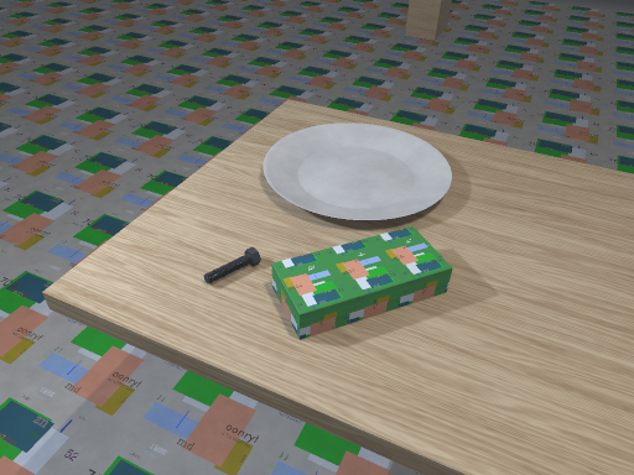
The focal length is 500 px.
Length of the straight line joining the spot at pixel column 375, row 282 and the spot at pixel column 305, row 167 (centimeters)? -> 28.6 centimeters
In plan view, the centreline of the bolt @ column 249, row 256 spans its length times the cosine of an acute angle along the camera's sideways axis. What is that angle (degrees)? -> 40°
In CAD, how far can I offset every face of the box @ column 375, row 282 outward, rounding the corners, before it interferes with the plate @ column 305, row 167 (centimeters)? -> 3.8 centimeters
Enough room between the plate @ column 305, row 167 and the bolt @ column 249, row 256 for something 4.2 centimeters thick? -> yes
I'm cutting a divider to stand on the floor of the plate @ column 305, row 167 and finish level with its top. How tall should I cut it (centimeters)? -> 1.7 centimeters
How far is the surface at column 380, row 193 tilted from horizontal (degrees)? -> 0°
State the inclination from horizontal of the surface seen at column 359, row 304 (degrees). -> 90°
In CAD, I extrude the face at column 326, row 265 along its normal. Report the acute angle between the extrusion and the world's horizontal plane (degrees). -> 90°
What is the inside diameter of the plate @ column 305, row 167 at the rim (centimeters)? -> 26.0 centimeters
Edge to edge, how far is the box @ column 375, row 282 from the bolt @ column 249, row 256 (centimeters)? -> 3.7 centimeters
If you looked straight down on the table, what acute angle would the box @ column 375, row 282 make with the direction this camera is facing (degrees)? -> 65°
